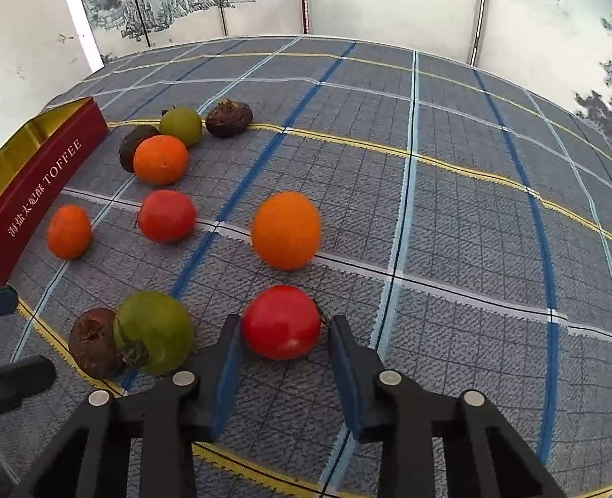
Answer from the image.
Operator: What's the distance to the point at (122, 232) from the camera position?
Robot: 0.167 m
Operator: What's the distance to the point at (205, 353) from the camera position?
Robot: 0.088 m
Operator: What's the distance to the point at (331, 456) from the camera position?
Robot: 0.096 m
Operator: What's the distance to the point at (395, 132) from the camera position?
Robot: 0.221 m
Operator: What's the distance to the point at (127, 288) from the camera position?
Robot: 0.142 m
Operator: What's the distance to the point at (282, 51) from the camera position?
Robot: 0.370 m
